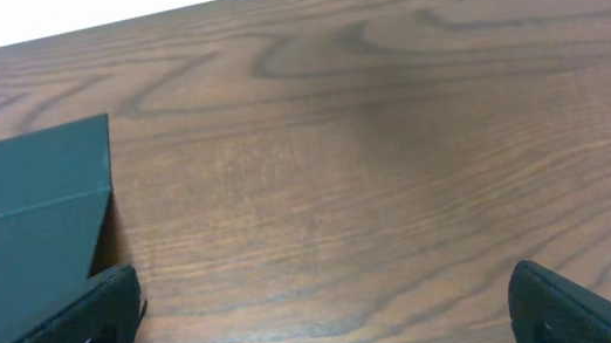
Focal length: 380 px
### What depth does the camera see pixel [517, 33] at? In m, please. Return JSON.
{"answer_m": 0.346}

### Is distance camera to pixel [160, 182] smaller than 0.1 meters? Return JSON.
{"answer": false}

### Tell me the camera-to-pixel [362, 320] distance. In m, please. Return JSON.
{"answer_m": 0.301}

